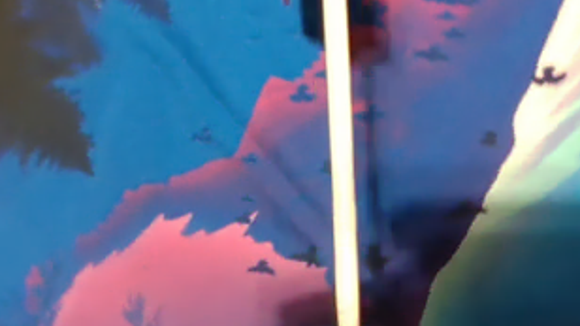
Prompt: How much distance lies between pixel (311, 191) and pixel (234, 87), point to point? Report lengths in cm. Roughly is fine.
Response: The estimated distance from pixel (234, 87) to pixel (311, 191) is 7 cm.

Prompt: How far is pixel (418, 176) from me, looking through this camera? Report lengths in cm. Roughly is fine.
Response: The distance between the lens and pixel (418, 176) is 45 cm.

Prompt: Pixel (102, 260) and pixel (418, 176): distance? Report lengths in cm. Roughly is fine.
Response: Taking depth into account, pixel (102, 260) and pixel (418, 176) are 17 cm apart.

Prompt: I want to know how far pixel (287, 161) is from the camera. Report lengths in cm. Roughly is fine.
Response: In this image, the depth of pixel (287, 161) is roughly 44 cm.

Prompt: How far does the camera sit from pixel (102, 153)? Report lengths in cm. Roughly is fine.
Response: By my estimate, pixel (102, 153) is 43 cm from the camera.

